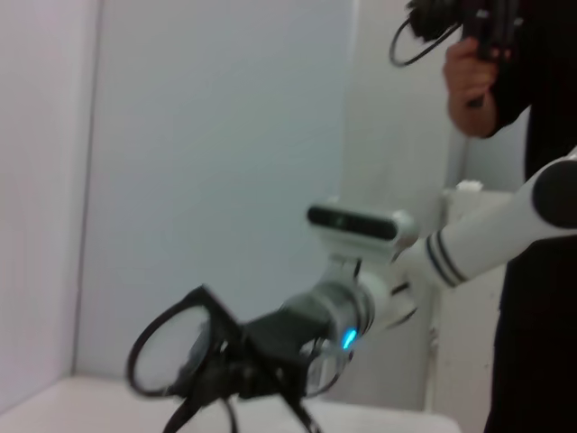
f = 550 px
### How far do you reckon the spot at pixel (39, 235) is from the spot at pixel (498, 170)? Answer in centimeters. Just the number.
311.2

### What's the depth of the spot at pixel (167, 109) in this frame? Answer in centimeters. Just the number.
87.4

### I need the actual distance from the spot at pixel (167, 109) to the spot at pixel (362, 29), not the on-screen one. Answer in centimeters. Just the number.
124.8

